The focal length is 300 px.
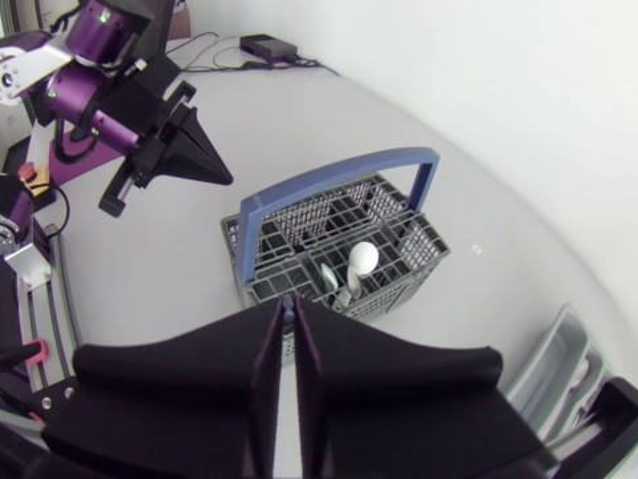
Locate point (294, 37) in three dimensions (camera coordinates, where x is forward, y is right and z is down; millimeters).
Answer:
(989, -81, -784)

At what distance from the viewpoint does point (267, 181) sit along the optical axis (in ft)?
1.74

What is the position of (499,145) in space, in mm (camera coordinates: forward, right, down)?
(623, 448, -221)

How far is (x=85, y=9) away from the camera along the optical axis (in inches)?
5.17

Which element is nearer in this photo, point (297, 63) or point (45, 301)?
point (45, 301)

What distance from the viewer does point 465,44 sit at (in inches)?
21.70

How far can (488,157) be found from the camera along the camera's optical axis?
0.66m

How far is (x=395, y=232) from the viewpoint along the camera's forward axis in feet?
1.11

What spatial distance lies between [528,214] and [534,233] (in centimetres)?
5.9

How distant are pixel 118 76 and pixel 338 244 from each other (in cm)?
26.1

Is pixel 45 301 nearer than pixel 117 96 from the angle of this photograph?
No

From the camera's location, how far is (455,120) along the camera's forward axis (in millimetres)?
690

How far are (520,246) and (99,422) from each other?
2.180 ft

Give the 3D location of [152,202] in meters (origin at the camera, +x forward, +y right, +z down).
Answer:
(0.463, -0.287, -0.061)

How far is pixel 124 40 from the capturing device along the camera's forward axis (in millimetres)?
171

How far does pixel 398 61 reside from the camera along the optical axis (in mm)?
727

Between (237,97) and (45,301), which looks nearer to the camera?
(45,301)

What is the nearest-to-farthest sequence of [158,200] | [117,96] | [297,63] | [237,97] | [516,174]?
[117,96]
[158,200]
[516,174]
[237,97]
[297,63]

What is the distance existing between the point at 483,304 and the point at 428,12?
68.4cm

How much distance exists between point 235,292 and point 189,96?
0.25 metres

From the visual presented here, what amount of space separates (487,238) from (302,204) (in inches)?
15.43

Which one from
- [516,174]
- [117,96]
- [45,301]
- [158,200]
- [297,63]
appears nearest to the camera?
[117,96]

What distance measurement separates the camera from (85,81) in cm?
16.9
